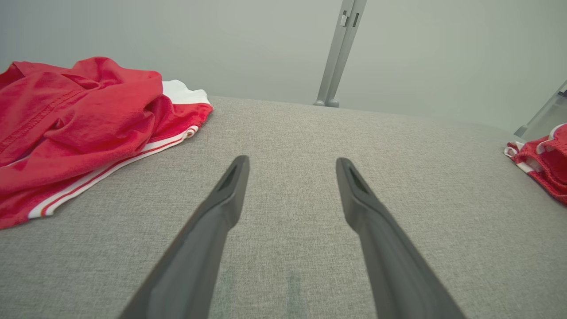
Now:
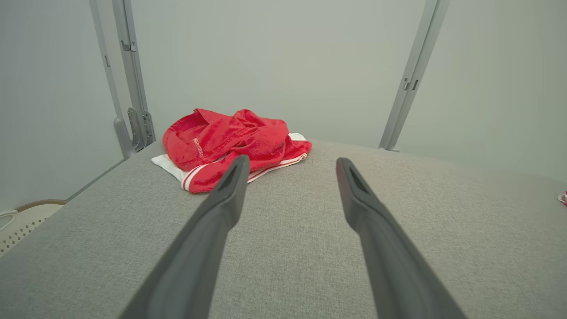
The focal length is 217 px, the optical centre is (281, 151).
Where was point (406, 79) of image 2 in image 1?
[346, 13]
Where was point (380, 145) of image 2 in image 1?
[318, 97]
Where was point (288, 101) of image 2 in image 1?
[197, 44]
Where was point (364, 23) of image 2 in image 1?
out of view
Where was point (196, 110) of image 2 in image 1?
[12, 64]
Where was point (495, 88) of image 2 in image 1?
[440, 24]
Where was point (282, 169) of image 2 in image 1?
[150, 158]
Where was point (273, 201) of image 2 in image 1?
[113, 232]
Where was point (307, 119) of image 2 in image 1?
[227, 68]
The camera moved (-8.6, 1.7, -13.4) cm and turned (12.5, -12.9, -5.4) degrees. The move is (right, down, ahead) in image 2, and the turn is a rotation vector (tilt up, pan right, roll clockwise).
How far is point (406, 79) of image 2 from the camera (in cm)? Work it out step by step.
Same point in image 1: (346, 13)
Lens distortion: small
With the camera's turn undone = (346, 13) rotated by (-12.5, 12.9, 5.4) degrees = (405, 71)
Parallax in y = 71 − 79 = -8 px, too small to triangulate
Depth by eye ≈ 69.4 cm
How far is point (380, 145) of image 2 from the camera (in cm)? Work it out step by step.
Same point in image 1: (318, 97)
Lens distortion: small
With the camera's turn undone = (318, 97) rotated by (-12.5, 12.9, 5.4) degrees = (372, 150)
Parallax in x = 372 − 380 = -8 px, too small to triangulate
Depth by eye ≈ 80.6 cm
